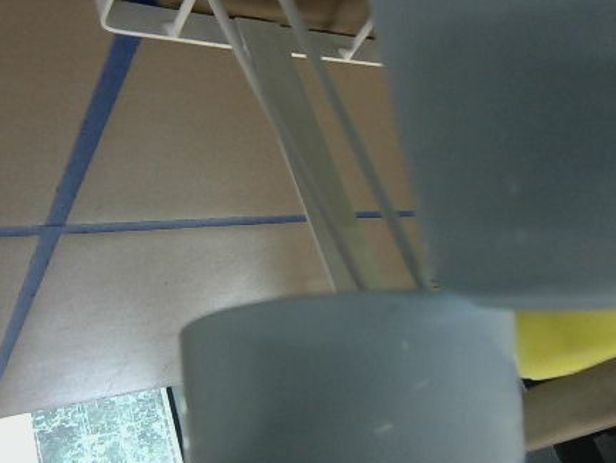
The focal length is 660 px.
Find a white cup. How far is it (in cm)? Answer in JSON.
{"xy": [352, 420], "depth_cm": 9.0}
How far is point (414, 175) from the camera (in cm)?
9.4
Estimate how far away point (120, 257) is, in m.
0.408
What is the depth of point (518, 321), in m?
0.199
